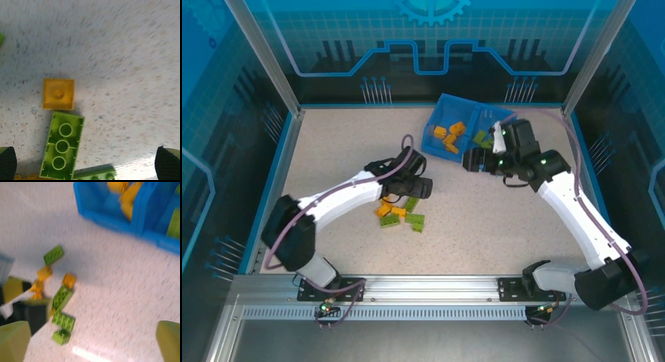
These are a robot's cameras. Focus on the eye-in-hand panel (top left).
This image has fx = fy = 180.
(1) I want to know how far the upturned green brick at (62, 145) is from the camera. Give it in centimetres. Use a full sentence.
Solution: The camera is separated from the upturned green brick at (62, 145) by 17.7 cm.
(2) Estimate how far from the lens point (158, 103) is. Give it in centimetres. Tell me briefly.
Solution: Along the camera's viewing axis, point (158, 103) is 21.1 cm out.
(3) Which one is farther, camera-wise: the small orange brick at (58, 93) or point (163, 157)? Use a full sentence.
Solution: Ranking the small orange brick at (58, 93) and point (163, 157) by depth, the farther comes out as the small orange brick at (58, 93).
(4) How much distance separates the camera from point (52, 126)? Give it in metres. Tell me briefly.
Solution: The camera sees point (52, 126) at a depth of 0.177 m.
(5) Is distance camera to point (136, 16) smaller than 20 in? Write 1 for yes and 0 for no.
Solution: 1
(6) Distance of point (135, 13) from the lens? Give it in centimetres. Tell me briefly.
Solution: The z-distance from the camera to point (135, 13) is 21.1 cm.
